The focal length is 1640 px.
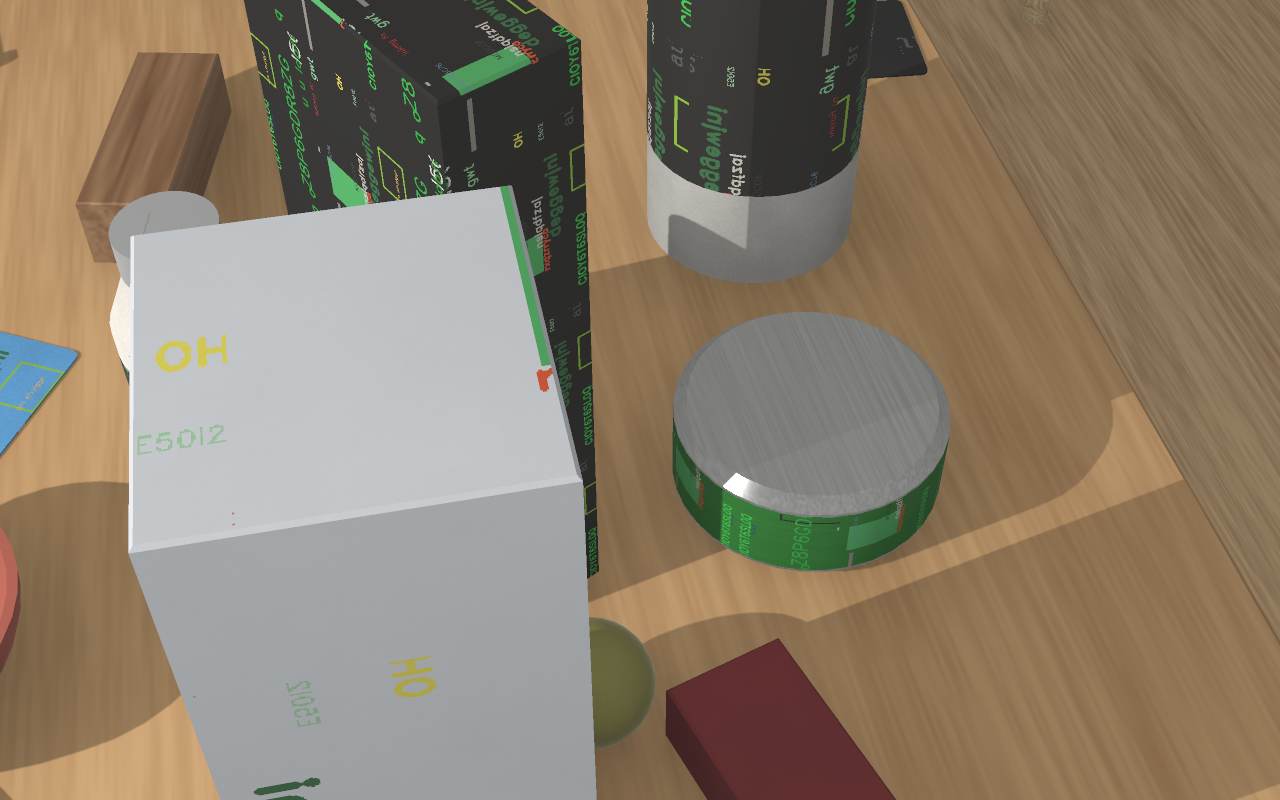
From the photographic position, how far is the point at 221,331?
277 millimetres

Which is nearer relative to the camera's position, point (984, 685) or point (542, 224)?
point (542, 224)

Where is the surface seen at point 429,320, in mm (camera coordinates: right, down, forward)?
(-36, -13, 279)

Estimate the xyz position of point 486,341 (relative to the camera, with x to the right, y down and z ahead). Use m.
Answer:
(-0.026, -0.010, 0.275)

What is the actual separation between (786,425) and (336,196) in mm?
155

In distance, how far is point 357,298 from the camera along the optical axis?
283 millimetres

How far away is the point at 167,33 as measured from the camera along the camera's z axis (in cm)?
69.6

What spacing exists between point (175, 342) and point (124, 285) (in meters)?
0.198

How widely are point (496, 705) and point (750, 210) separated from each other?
302 mm

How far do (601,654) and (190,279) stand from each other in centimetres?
18.9

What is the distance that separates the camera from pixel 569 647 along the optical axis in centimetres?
28.7

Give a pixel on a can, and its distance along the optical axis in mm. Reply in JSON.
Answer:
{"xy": [809, 440], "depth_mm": 491}

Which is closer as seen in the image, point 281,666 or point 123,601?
point 281,666

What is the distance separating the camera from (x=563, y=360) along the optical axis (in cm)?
42.5

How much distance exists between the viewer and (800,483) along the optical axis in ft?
1.573

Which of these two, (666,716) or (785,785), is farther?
(666,716)

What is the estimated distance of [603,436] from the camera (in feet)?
1.769

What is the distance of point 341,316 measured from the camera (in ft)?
0.917
